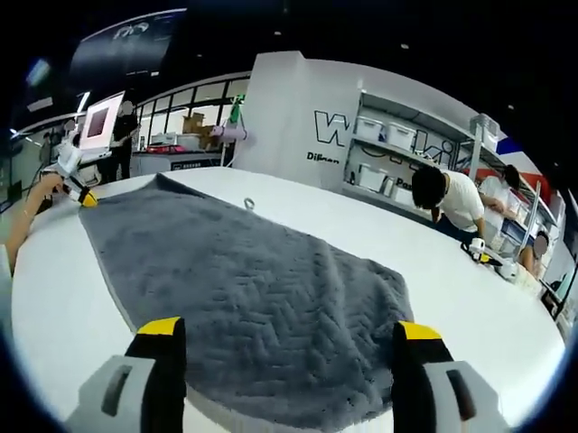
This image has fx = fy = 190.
Do you think pixel (437, 127) or pixel (225, 317) is closer to the camera? Answer in JSON.
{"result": "pixel (225, 317)"}
Which one is farther, camera-wise: pixel (256, 118) or pixel (156, 109)? Answer in JSON.
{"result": "pixel (156, 109)"}
Work out how far pixel (451, 267) is from the camera's viewpoint. (in metres) Answer in JSON.
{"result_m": 0.39}
Give me the range from the camera to pixel (349, 88). (in metres) Answer in JSON.
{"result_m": 1.98}
please estimate depth for pixel (344, 87)
(in metres) Answer in JSON.
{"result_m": 1.99}
